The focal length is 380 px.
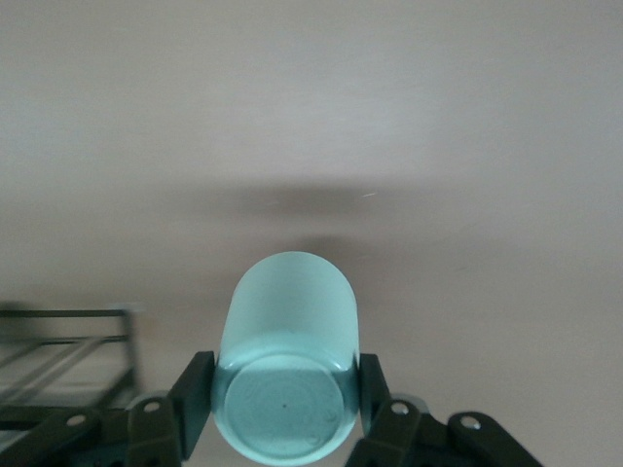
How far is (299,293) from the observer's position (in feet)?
0.548

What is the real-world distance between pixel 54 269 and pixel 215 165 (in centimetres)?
18.9

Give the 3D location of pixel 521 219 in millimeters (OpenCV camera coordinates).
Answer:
(187, -14, 337)

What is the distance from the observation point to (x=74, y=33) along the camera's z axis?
0.315 m

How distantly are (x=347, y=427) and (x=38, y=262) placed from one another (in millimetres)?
356

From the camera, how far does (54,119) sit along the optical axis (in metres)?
0.331

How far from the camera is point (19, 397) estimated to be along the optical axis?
1.262 ft

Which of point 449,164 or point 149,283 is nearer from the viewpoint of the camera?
point 449,164

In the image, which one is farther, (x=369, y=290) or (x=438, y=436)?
(x=369, y=290)

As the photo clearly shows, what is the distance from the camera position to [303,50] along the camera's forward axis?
31.3cm

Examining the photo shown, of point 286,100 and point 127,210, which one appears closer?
point 286,100

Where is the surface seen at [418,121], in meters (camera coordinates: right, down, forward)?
(0.089, -0.098, 0.322)

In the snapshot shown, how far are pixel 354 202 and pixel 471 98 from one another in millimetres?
132

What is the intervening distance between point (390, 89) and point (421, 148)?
5.6cm

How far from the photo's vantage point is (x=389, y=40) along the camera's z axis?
1.015 ft

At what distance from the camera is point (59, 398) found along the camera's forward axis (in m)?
0.386

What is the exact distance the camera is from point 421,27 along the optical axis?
12.07 inches

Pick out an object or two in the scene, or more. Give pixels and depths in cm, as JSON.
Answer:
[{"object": "cup", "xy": [287, 316], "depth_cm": 14.7}]
